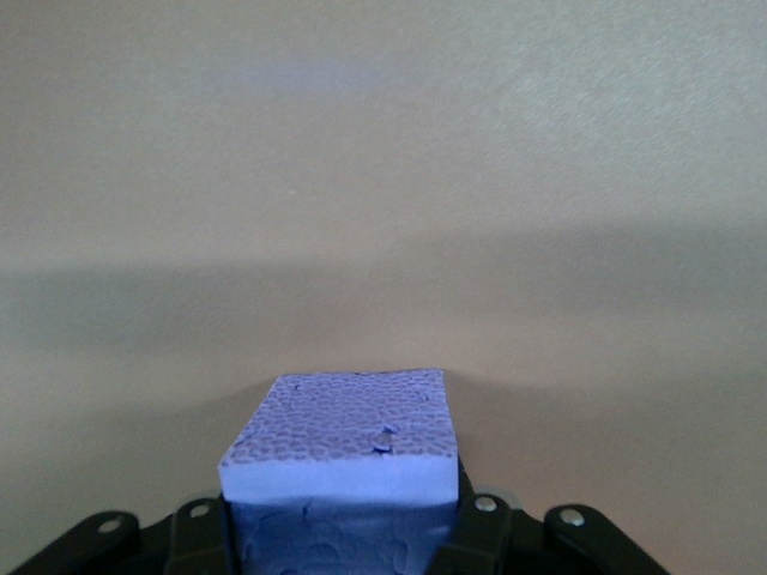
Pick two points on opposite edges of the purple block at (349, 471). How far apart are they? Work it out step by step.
Actual size: about 5.6 cm
Edge pixels: (219, 473), (457, 471)
Size in the image = sqrt((457 - 219)^2 + (473 - 471)^2) = 238 px
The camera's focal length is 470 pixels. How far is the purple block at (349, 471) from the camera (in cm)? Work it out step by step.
Distance = focal length * actual size / size in the image = 470 * 5.6 / 238 = 11.1 cm
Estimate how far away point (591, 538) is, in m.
0.10
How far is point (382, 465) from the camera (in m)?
0.11
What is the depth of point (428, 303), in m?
0.16
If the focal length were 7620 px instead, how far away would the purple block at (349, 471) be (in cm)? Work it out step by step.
Distance = focal length * actual size / size in the image = 7620 * 5.6 / 238 = 179.3 cm
